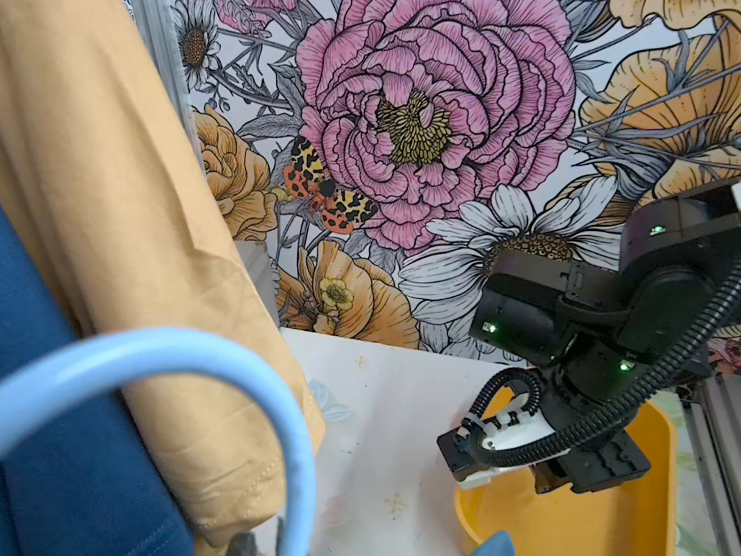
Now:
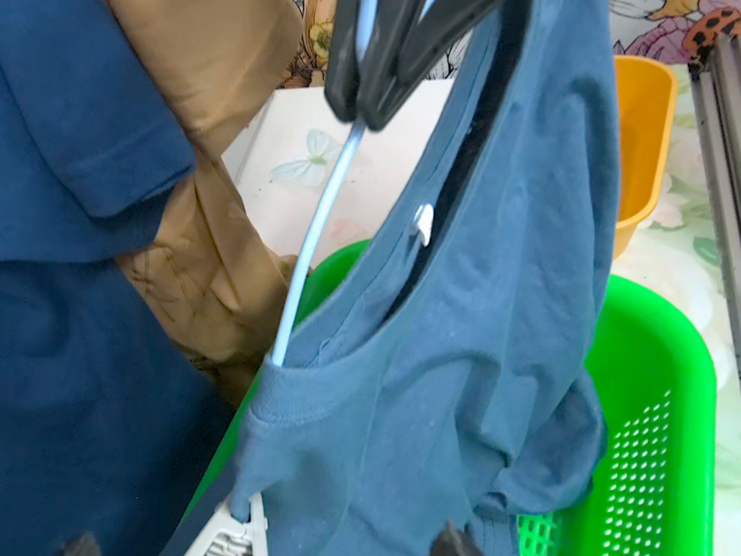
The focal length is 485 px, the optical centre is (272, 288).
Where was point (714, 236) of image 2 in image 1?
out of view
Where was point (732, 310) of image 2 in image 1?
out of view
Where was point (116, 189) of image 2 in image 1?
out of view
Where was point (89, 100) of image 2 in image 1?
[94, 527]
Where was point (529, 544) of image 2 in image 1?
out of view
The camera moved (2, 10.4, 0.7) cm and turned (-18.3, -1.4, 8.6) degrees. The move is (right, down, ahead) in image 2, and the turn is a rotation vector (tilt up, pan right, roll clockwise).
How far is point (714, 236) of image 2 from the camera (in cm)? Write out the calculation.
Match in image 1: out of view, so can't triangulate
Estimated depth ≈ 44.2 cm
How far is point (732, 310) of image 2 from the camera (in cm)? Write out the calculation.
Match in image 1: out of view, so can't triangulate
Estimated depth ≈ 40.7 cm
